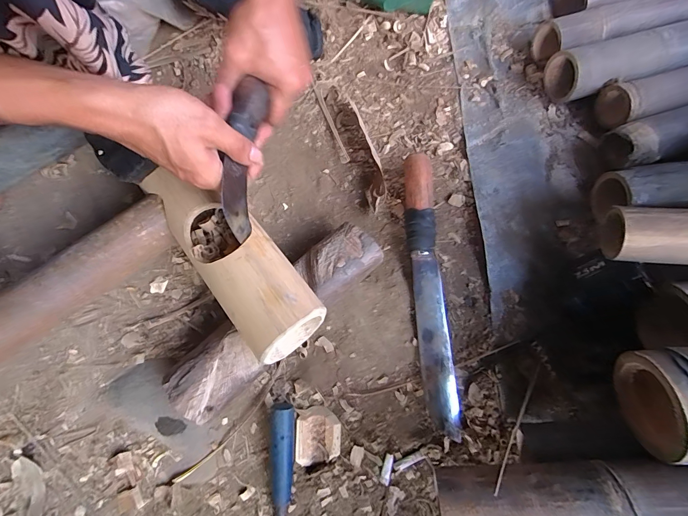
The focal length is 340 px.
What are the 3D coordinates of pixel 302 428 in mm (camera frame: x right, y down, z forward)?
(-47, 194, 385)

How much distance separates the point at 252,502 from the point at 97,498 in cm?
16.9

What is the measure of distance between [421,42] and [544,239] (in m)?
0.362

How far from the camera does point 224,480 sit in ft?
1.242

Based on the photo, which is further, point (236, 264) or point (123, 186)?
point (123, 186)

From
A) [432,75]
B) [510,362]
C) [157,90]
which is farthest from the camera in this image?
[432,75]

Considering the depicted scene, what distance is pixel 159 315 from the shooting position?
0.428m

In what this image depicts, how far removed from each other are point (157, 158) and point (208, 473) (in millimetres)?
337

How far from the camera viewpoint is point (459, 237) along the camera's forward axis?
0.453 m

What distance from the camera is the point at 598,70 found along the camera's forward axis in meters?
0.448

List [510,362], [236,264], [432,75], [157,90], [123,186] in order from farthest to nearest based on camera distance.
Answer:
[432,75], [123,186], [510,362], [236,264], [157,90]

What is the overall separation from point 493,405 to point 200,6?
26.26 inches

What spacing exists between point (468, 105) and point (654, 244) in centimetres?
31.2

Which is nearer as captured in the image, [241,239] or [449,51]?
[241,239]

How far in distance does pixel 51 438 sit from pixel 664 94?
2.927 ft

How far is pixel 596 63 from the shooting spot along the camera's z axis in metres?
0.449

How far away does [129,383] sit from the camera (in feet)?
1.277

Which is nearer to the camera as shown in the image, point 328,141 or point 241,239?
point 241,239

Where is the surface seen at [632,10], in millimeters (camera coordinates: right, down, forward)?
(400, -343, 469)

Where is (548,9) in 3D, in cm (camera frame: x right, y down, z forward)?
(32.3, -39.3, 53.5)

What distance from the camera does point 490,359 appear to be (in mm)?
401

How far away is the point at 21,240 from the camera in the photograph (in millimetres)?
452

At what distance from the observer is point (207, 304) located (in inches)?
16.96
